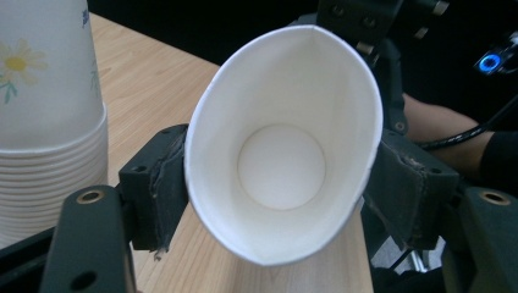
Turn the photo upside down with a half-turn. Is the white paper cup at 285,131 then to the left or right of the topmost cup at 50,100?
left

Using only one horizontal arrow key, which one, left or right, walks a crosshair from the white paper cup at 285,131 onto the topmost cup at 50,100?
left

